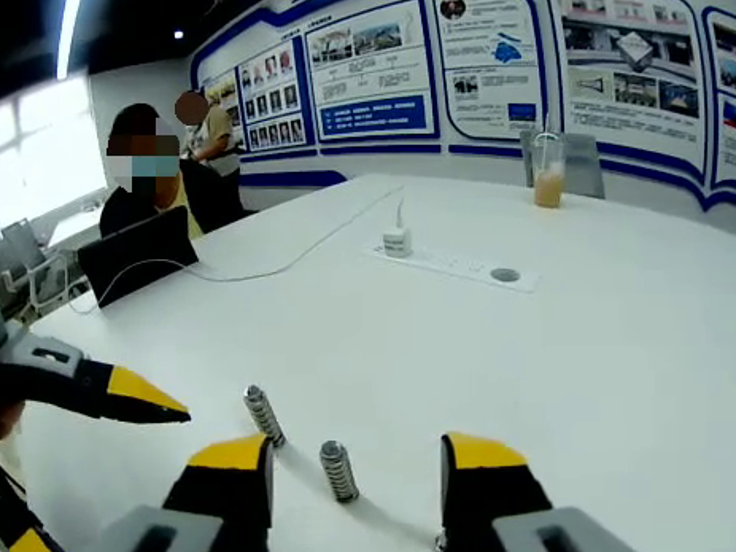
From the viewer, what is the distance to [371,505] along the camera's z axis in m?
0.176

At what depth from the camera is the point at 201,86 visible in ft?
11.828

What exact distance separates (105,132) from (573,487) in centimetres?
498.2

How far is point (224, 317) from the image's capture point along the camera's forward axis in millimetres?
403

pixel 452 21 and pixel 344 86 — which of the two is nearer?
pixel 452 21

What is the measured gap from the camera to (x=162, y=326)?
0.393m

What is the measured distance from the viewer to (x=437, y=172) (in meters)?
2.293

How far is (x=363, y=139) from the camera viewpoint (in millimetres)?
2540

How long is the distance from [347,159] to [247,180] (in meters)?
1.696

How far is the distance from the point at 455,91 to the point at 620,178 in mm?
1182

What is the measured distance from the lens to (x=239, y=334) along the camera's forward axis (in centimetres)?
36.4

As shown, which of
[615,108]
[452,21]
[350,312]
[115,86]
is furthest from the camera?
[115,86]

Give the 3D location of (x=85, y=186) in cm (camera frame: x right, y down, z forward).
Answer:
(-358.3, -115.6, 300.5)

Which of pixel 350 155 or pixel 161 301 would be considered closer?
pixel 161 301

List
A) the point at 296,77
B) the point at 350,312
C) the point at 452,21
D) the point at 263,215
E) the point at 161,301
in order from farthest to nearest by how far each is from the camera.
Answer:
the point at 296,77 → the point at 452,21 → the point at 263,215 → the point at 161,301 → the point at 350,312

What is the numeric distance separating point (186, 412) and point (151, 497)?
118mm

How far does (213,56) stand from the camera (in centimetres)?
319.0

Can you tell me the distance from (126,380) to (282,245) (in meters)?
0.494

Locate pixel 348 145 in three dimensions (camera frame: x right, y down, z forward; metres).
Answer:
(-0.155, -1.095, 2.657)

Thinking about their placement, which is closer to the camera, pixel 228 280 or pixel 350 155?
pixel 228 280

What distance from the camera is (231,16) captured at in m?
2.736

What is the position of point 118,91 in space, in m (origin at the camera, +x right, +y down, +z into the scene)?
(-3.284, -2.478, 2.999)

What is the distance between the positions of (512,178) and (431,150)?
0.614m
